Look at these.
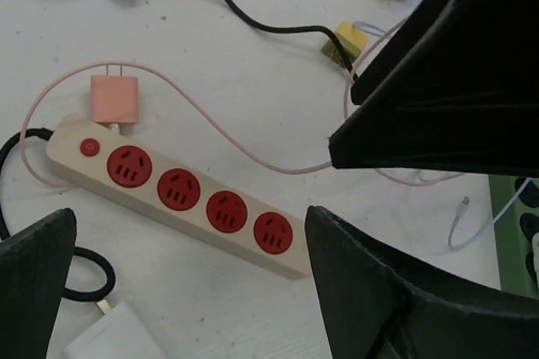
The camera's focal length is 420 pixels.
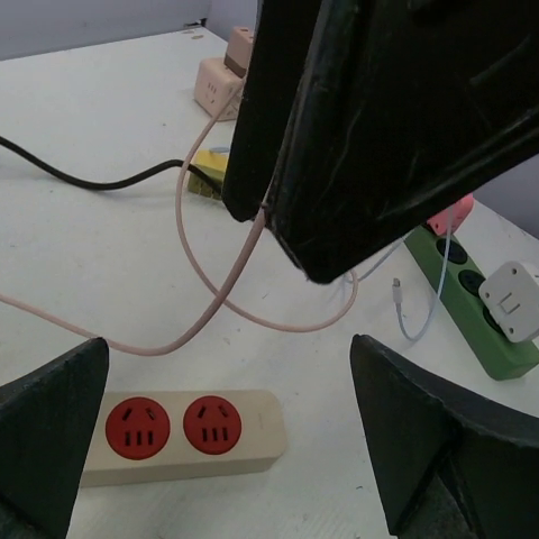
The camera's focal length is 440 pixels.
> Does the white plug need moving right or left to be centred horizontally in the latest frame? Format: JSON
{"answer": "left"}
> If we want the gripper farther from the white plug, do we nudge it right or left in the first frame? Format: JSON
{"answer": "right"}
